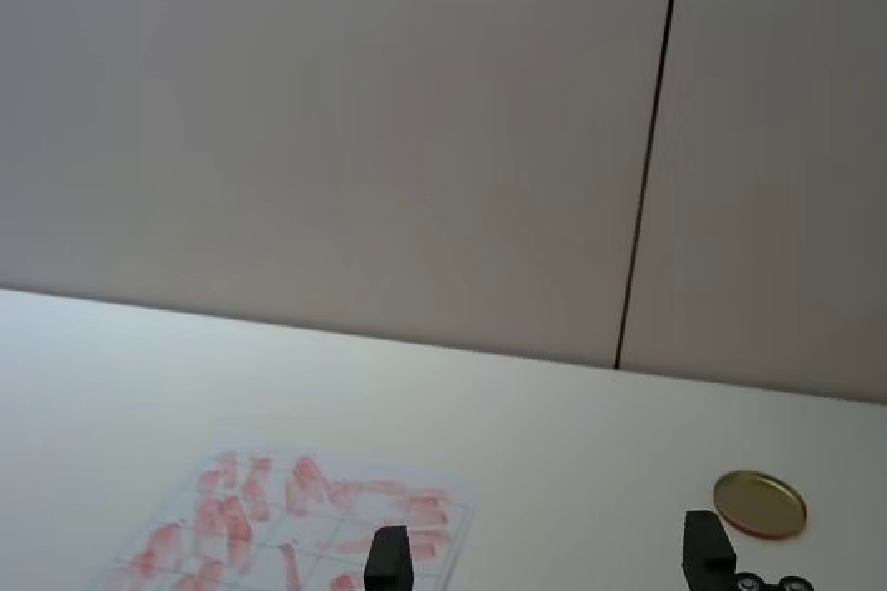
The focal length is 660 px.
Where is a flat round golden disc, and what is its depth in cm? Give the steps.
Position in the image: (759, 500)
Endpoints: (713, 489), (806, 520)
Apparent size = √((806 - 713)² + (520 - 489)²) = 98 px
Physical size ≈ 6.5 cm
Depth = focal length × physical size / apparent size = 660 × 6.5 / 98 = 43.8 cm
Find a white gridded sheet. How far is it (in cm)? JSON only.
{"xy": [251, 588], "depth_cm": 38.5}
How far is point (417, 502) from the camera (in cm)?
44.6
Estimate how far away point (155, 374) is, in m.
0.54
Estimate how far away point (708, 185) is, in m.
0.49
